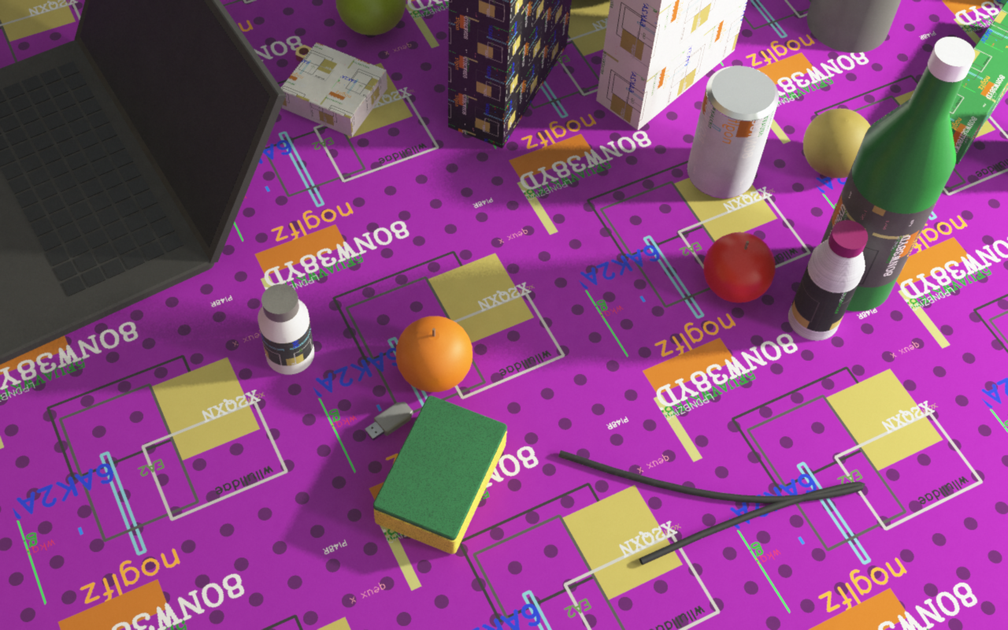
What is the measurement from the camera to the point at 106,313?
3.905 ft

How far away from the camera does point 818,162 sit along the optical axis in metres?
1.279

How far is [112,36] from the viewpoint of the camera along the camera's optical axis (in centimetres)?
129.7

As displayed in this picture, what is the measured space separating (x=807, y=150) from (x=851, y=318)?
0.175 m

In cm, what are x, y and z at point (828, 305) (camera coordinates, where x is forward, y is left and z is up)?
(116.2, -28.3, 0.8)

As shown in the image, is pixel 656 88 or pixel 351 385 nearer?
pixel 351 385

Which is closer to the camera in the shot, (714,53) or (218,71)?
(218,71)

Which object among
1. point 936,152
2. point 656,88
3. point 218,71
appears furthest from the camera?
point 656,88

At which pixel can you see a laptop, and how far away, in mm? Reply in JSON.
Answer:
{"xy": [124, 161], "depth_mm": 1275}

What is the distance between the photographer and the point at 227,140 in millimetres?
1166

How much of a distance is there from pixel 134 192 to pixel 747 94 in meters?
0.577

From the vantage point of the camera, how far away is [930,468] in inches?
45.06

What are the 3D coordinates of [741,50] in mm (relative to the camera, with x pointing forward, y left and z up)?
(1402, -250, 279)

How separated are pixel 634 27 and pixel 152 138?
46.7 centimetres

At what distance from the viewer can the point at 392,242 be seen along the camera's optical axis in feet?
4.105

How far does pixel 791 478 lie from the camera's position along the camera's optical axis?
1.135 meters

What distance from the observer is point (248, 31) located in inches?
54.70

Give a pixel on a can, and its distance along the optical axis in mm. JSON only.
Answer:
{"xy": [731, 131], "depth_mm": 1208}

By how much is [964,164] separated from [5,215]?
3.047 feet
